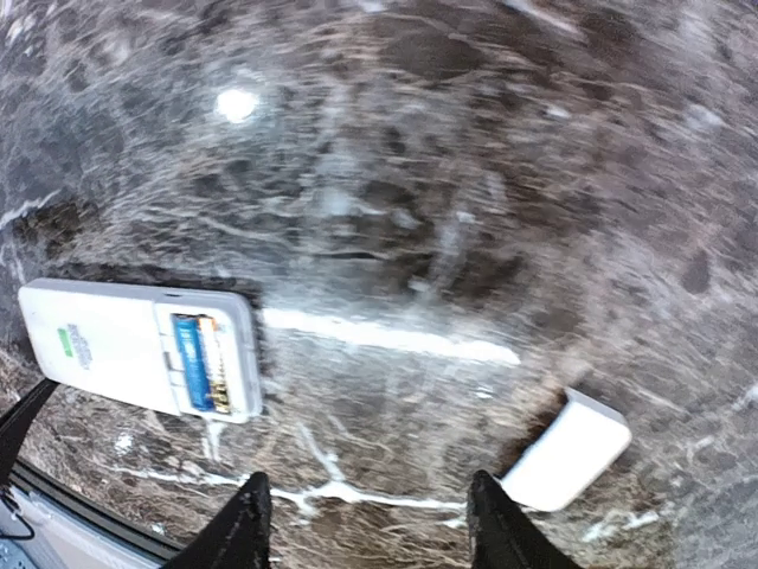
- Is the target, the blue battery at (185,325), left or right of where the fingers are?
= left
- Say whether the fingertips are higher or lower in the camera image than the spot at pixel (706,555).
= higher
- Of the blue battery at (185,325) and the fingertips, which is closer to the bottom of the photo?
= the fingertips
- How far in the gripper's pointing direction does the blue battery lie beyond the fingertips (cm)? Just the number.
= 5.7
